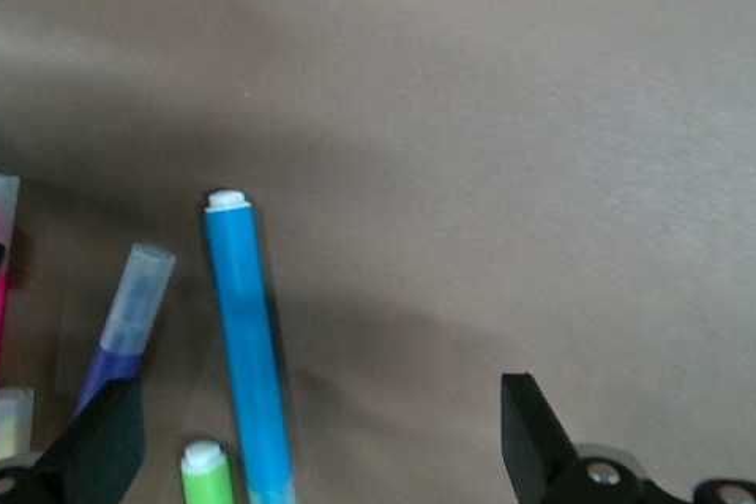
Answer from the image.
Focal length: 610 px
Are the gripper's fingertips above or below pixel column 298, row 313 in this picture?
Below.
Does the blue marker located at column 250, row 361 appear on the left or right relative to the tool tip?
Left.
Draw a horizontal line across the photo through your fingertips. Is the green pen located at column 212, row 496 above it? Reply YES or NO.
NO.
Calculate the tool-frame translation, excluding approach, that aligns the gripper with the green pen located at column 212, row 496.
Left: 39 mm, down: 54 mm.
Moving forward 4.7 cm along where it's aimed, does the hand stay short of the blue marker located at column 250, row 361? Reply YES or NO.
NO.
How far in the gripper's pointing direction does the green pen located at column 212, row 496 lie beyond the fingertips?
About 32 mm.
